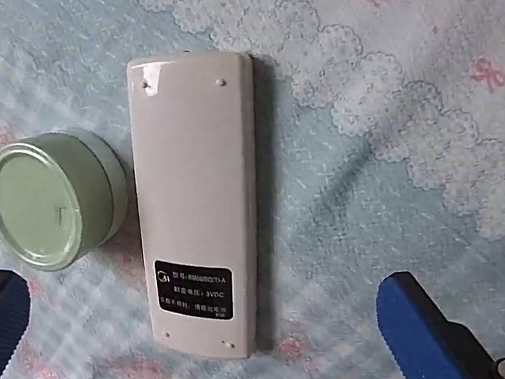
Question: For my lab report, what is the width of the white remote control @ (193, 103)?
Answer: 2.2 inches

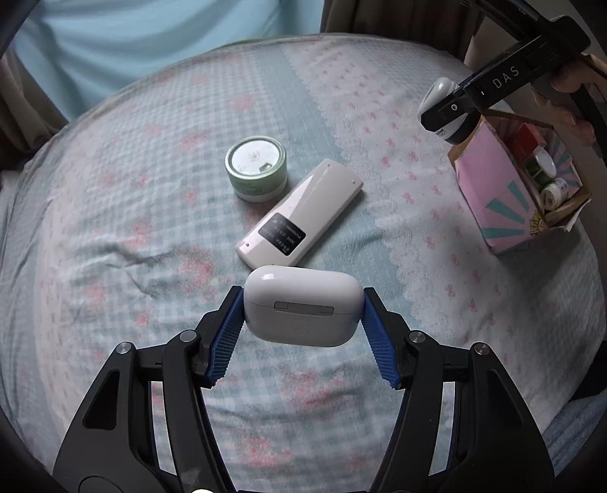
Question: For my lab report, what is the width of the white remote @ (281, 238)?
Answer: 2.2 inches

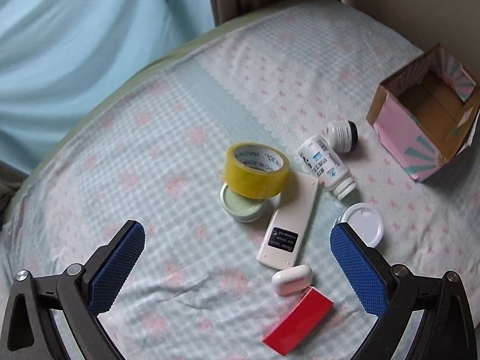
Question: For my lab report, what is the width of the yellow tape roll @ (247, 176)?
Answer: 3.5 inches

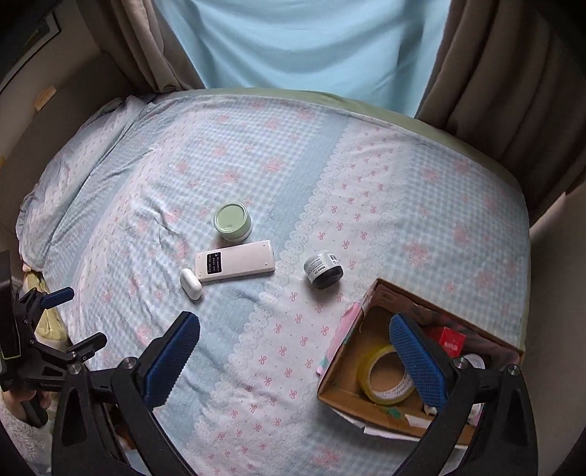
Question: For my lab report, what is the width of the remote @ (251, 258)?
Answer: 2.3 inches

